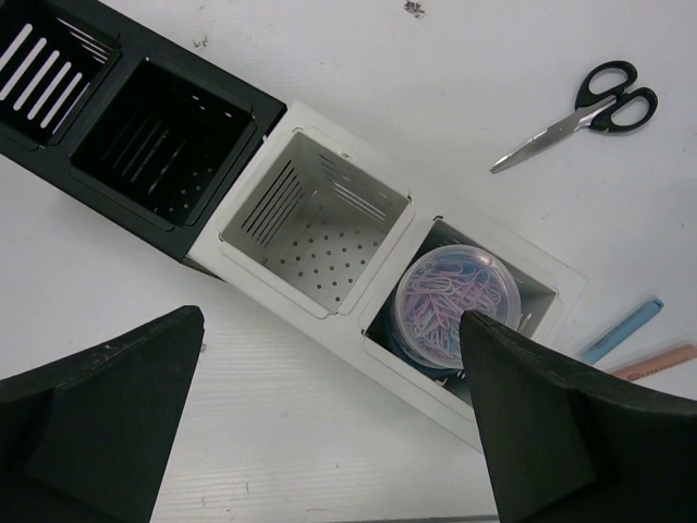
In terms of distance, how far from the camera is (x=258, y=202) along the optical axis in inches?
9.76

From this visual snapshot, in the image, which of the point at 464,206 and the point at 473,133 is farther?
the point at 473,133

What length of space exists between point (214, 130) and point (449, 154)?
0.638 feet

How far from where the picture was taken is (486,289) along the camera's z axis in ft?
0.682

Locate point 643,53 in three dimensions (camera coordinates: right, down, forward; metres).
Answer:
(0.269, -0.193, 0.379)

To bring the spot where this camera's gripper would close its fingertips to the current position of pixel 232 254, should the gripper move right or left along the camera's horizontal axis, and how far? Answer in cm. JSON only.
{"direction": "left", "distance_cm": 5.3}

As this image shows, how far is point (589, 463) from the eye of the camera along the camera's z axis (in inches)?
2.78

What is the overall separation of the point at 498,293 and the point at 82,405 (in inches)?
6.94

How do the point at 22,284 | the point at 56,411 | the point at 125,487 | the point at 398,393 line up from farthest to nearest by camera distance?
1. the point at 22,284
2. the point at 398,393
3. the point at 125,487
4. the point at 56,411

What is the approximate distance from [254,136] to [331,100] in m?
0.165

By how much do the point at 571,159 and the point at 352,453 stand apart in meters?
0.307

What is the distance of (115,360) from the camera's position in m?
0.095

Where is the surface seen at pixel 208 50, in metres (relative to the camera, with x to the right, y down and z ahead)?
(-0.123, -0.197, 0.383)

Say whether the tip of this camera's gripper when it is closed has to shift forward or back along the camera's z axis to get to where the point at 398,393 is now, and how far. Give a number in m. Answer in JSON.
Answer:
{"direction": "forward", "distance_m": 0.065}

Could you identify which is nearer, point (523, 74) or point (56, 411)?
point (56, 411)

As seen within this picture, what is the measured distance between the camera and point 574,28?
0.383 meters

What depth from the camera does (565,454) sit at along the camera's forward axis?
0.078 meters

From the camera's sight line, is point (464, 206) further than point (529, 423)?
Yes

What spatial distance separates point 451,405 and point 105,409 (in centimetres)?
16.5

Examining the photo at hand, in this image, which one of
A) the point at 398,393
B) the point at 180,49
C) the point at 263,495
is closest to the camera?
the point at 398,393

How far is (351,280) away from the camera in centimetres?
33.0

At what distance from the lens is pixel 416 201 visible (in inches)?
8.94

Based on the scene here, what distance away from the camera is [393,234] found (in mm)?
224

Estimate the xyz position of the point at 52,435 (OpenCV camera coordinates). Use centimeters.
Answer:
(-5.1, 3.0, 7.4)

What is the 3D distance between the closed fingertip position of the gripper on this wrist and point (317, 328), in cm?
7.1

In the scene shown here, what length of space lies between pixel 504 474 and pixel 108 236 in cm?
35.7

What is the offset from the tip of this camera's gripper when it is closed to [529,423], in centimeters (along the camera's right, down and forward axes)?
(4.7, 1.7, -5.6)
